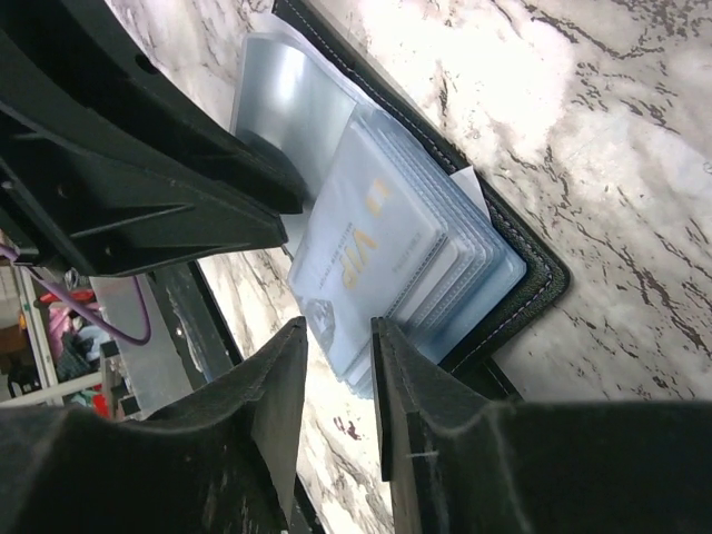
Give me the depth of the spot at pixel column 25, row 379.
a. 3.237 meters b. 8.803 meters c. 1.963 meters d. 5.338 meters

c.

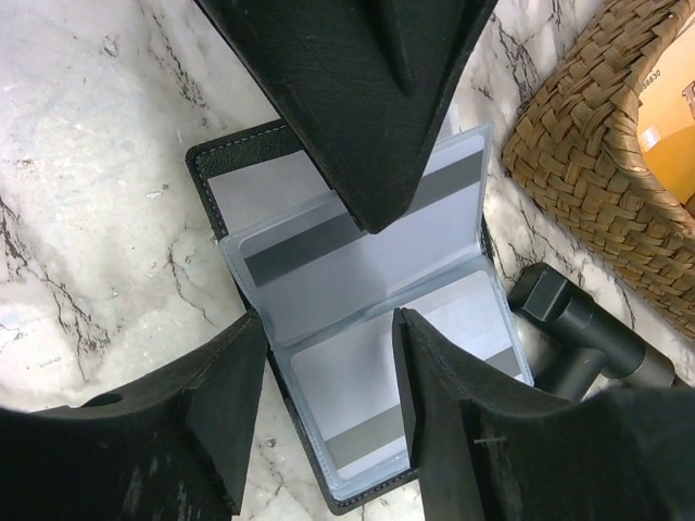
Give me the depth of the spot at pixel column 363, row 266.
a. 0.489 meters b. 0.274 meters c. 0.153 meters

c.

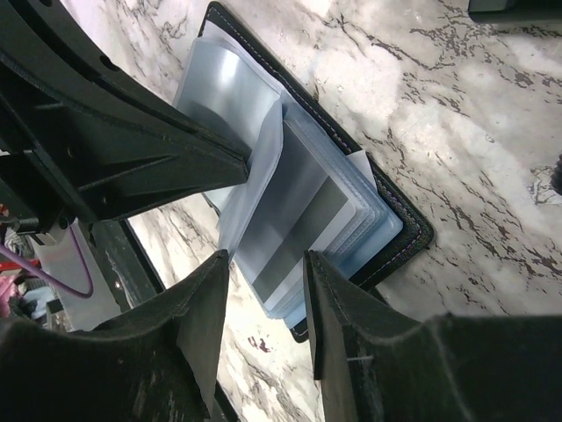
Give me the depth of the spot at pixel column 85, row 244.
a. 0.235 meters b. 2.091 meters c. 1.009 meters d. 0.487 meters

d.

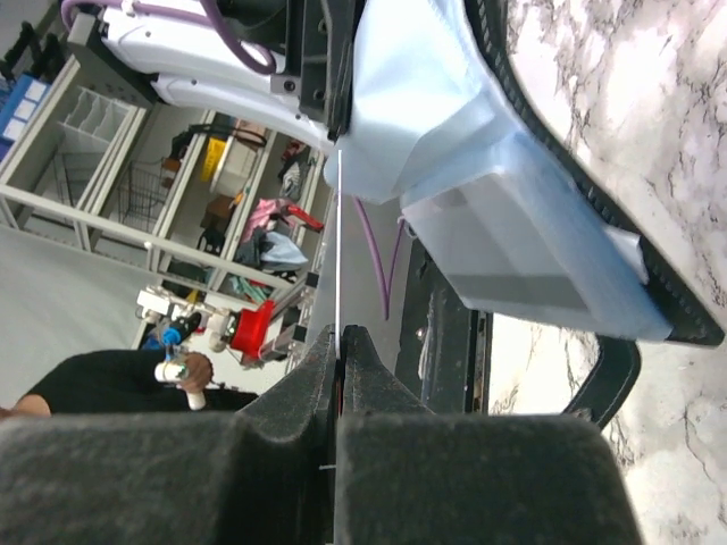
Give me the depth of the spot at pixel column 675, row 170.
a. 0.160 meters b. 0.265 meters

b.

